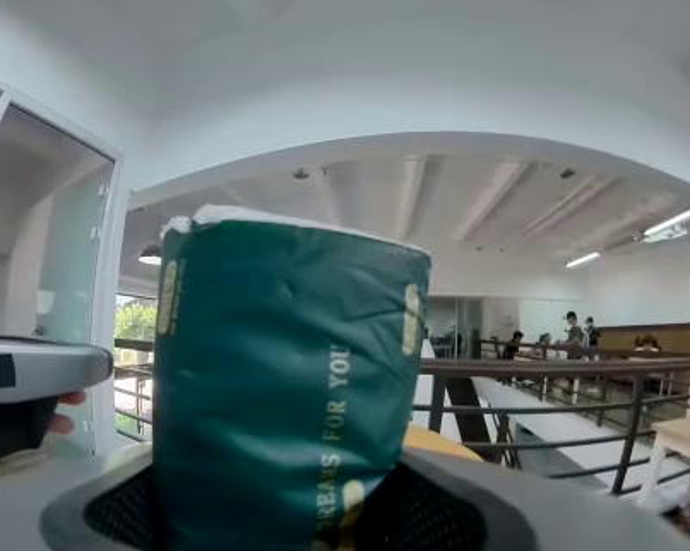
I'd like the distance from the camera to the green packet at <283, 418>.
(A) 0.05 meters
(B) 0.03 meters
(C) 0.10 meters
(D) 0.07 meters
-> (D)
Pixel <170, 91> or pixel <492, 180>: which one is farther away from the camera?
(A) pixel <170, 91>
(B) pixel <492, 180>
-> (B)
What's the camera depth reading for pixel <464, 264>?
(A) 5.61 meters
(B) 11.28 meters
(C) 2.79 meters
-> (A)
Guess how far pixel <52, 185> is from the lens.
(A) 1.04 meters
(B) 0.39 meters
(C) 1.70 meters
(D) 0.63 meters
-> (A)
